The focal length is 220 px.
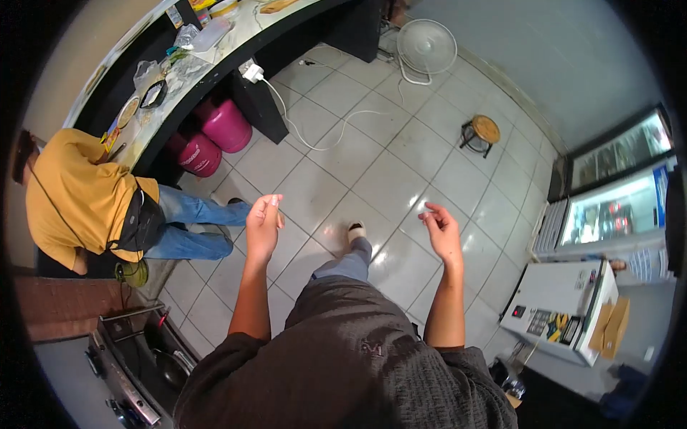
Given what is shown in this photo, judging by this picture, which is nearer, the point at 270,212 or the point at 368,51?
the point at 270,212

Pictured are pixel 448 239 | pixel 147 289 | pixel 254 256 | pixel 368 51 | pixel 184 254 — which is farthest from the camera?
pixel 368 51

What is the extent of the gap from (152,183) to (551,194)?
2896 mm

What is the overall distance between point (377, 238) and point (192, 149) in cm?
140.4

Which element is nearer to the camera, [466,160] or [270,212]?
[270,212]

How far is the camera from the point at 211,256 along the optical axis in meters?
1.278

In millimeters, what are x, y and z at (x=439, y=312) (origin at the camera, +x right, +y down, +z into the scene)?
(197, 200, 388)

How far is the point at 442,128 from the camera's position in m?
1.587

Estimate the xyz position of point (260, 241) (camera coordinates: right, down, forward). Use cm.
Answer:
(-14.5, 4.6, 36.8)

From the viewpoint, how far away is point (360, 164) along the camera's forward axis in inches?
59.62

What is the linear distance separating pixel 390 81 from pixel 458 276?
1796 mm

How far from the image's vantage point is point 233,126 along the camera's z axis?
130.7 centimetres

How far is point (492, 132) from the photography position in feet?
4.228

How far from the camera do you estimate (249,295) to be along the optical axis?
352 millimetres

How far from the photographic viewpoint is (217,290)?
1.336m

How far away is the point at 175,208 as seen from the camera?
2.619 feet

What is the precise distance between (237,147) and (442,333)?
1697mm

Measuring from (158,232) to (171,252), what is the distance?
19.3 cm

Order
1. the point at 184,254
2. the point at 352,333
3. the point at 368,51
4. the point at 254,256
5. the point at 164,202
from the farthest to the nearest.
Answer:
the point at 368,51, the point at 184,254, the point at 164,202, the point at 254,256, the point at 352,333

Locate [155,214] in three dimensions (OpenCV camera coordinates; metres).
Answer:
(-0.756, -0.006, 0.645)

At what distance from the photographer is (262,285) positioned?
0.369 m

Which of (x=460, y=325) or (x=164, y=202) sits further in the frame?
(x=164, y=202)

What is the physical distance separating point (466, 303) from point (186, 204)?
190.4cm
